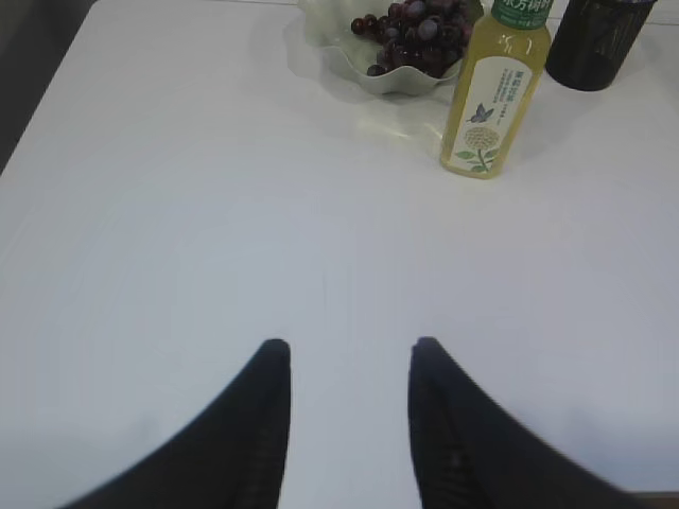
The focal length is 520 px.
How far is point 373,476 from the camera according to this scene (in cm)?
30.8

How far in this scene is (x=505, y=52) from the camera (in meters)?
0.36

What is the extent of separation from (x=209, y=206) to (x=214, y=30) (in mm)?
263

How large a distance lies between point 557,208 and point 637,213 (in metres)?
0.07

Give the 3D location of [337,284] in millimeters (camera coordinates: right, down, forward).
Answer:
(-1, 36, 388)

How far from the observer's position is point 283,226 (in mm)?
418

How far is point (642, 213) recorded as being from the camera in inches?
17.38

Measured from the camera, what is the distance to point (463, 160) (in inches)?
17.40

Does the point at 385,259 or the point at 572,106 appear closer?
the point at 385,259

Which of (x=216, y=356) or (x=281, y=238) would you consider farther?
(x=281, y=238)

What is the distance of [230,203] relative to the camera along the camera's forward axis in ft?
1.41

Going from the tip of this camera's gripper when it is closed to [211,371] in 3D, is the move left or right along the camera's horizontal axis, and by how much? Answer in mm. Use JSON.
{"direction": "left", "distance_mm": 86}

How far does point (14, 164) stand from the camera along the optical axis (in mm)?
448

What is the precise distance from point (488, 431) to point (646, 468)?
12.13 inches

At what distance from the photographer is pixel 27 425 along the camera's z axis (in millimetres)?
316

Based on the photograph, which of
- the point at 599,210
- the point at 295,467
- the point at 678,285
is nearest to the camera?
the point at 295,467

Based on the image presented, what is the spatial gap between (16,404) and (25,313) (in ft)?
0.22

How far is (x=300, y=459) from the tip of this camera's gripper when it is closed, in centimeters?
21.8

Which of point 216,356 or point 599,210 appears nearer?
point 216,356

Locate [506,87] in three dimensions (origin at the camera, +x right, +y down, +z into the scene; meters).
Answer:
(0.120, -0.108, 0.378)

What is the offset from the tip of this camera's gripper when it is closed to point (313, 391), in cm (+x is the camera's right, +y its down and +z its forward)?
(-1.9, 6.8, 21.7)

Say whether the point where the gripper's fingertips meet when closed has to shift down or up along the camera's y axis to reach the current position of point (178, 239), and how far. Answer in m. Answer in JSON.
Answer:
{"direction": "up", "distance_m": 0.030}

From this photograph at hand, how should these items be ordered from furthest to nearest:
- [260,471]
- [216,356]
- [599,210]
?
[599,210] > [216,356] > [260,471]

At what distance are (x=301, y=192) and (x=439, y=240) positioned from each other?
0.399ft

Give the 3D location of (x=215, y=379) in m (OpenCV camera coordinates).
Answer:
(-0.080, 0.092, 0.339)

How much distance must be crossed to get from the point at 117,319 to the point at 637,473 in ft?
1.13

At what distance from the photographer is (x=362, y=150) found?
1.562ft
